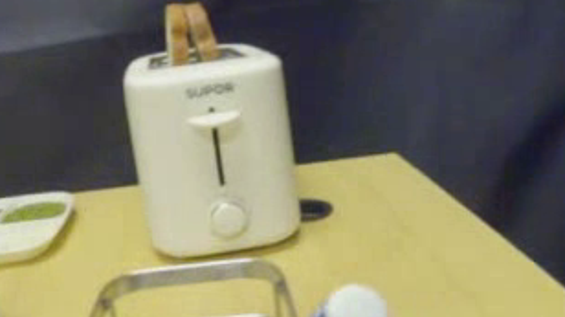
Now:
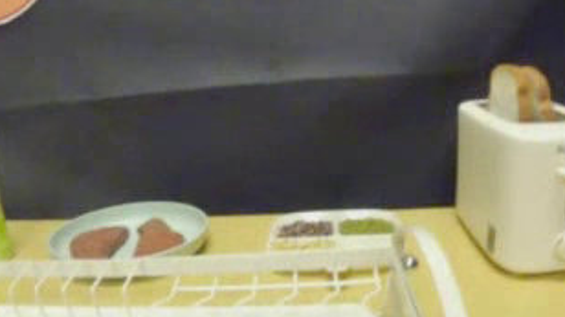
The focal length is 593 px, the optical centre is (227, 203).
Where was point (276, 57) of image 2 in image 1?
out of view
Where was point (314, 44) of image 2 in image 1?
[8, 16]
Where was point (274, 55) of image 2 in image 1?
out of view
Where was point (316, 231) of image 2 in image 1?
out of view
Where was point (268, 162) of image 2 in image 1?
out of view
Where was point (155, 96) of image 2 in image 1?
out of view
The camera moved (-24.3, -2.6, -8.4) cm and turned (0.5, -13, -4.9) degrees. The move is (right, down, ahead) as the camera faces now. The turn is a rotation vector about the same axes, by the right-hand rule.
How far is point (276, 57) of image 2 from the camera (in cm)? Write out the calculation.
In image 1: out of view, so can't triangulate
Estimated depth ≈ 85.2 cm
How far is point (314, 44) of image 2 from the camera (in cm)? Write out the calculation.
In image 1: (8, 16)
Lens distortion: too large to triangulate
Estimated depth ≈ 83.9 cm
